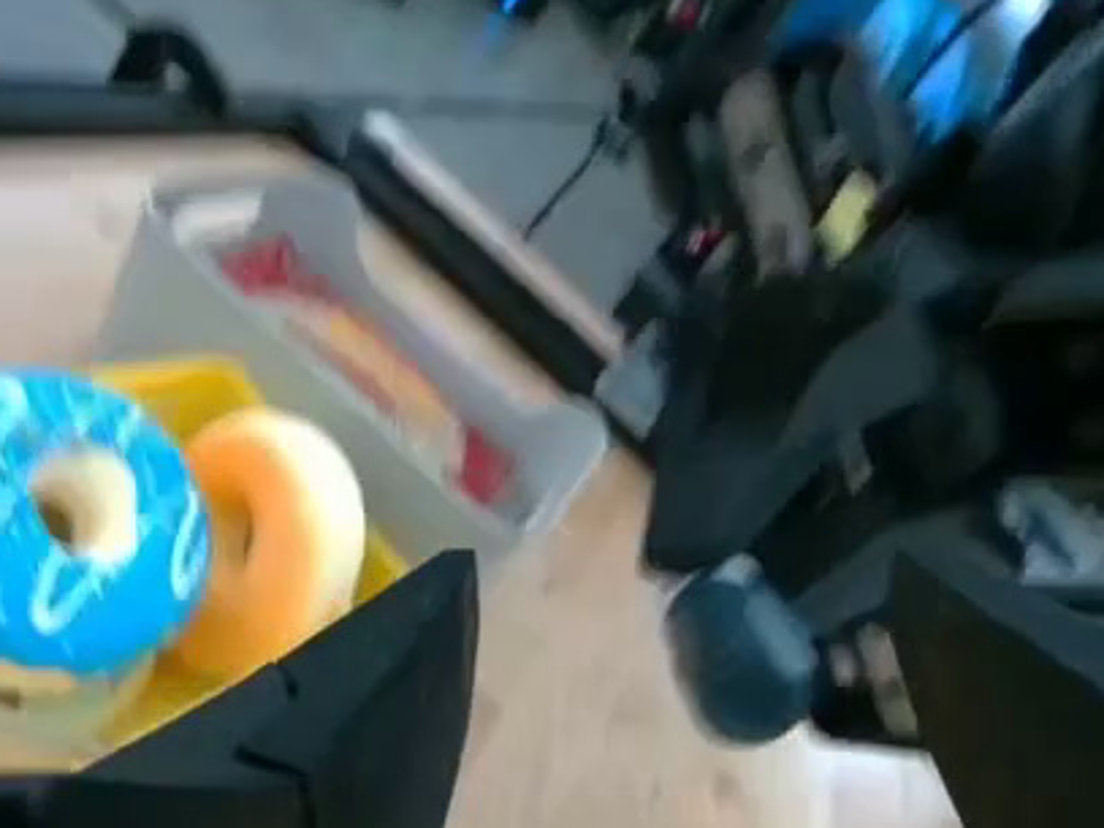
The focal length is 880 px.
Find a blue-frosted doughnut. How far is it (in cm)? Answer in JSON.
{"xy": [44, 606], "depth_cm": 19.8}
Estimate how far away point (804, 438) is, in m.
0.165
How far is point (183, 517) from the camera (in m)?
0.241
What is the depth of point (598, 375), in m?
0.633
